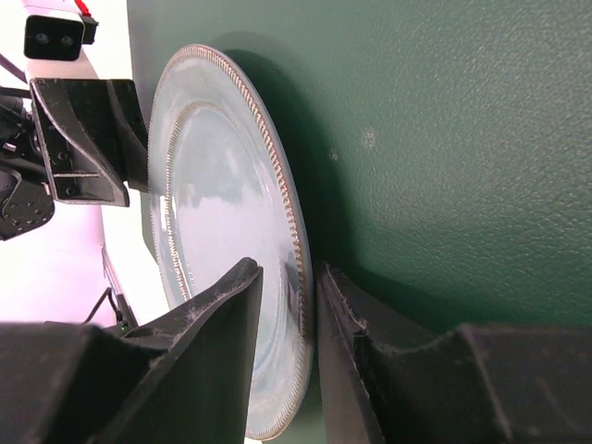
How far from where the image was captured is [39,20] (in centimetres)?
28.1

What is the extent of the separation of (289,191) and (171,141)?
15.6 cm

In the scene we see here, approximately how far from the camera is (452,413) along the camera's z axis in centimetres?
3.8

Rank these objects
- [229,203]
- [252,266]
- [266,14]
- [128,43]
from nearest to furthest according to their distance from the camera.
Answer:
[252,266], [266,14], [229,203], [128,43]

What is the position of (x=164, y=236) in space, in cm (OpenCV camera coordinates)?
(-10.7, 1.4, 30.0)

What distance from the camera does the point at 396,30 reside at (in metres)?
0.106

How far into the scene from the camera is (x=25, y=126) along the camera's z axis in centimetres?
32.5

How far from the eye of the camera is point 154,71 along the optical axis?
30.4cm

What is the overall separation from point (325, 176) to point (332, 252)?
3.0 cm

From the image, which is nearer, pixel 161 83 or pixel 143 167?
pixel 161 83

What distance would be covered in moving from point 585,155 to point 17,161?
40.5cm

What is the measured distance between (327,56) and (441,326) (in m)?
0.099

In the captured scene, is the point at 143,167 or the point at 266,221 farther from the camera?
the point at 143,167

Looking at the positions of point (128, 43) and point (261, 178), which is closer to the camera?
point (261, 178)

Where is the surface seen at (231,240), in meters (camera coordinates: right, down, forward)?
(-0.036, 0.012, 0.211)

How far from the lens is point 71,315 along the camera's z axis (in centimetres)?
87.0

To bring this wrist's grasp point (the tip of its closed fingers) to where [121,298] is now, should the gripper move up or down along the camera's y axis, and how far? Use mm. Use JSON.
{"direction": "down", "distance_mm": 127}

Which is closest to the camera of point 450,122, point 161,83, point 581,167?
point 581,167

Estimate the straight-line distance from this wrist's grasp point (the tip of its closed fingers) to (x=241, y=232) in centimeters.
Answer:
5.7

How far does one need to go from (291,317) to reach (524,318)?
84 millimetres

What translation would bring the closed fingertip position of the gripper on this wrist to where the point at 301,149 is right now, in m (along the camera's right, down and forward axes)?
(0.006, -0.048, 0.004)

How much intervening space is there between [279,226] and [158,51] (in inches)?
8.73

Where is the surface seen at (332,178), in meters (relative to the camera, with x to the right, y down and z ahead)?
(0.015, -0.016, 0.138)

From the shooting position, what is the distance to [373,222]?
0.125 m

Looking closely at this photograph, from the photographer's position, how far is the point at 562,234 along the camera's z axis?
7.9 centimetres

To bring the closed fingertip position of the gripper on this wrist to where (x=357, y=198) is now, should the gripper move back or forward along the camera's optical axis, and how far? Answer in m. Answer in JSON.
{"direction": "back", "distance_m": 0.020}

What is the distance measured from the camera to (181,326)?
7.6 centimetres
